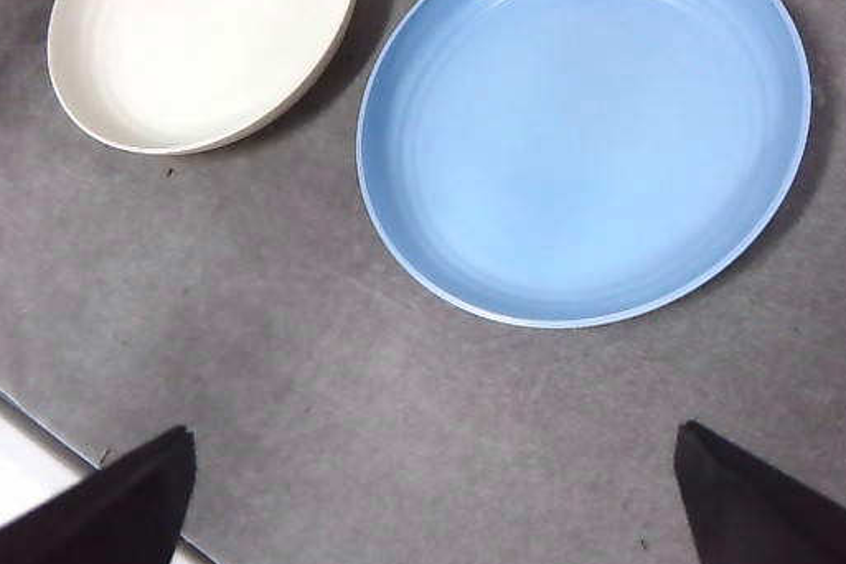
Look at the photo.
Operator: If this photo were placed immediately to the left of another photo, would the white plate near (188, 33) be closer to the join than to this photo's outer edge?
Robot: no
Operator: Which side of the image, left or right, is farther from the blue plate near (584, 114)?
Robot: left
Operator: To put the white plate near (188, 33) dead centre, is aiming the camera a bit more to the right the correct fix?
Robot: no
